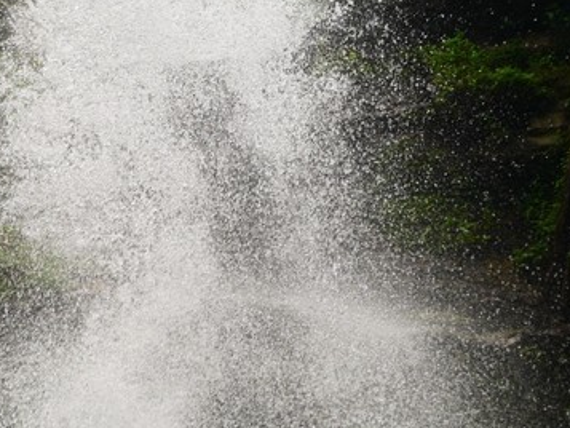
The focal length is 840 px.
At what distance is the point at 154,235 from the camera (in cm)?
1123

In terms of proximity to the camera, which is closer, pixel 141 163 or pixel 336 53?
pixel 141 163

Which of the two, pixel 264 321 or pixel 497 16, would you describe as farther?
pixel 497 16

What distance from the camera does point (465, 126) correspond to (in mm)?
13345

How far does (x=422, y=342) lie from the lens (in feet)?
31.3

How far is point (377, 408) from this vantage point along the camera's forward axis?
8867mm

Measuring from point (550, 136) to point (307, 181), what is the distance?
12.3ft

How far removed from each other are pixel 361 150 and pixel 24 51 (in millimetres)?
5586

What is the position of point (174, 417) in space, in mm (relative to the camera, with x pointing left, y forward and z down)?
(1090, 8313, 2006)

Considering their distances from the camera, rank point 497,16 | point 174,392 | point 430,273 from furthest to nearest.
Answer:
1. point 497,16
2. point 430,273
3. point 174,392

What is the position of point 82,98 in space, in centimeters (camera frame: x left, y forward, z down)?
(321, 1303, -183)

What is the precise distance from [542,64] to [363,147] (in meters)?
3.07

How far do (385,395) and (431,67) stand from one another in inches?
276

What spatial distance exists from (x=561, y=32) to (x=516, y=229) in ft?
12.6

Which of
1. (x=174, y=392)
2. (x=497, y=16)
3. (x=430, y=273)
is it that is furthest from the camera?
(x=497, y=16)

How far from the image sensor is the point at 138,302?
9.67 m

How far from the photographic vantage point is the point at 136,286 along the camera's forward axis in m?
9.97

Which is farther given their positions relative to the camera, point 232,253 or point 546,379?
point 232,253

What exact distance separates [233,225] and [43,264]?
12.0 feet

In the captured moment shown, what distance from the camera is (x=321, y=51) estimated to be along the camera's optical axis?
52.6ft

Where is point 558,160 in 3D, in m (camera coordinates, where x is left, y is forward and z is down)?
(-3.84, 11.99, -0.76)

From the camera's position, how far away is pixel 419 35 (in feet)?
50.3

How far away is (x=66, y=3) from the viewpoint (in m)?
15.7
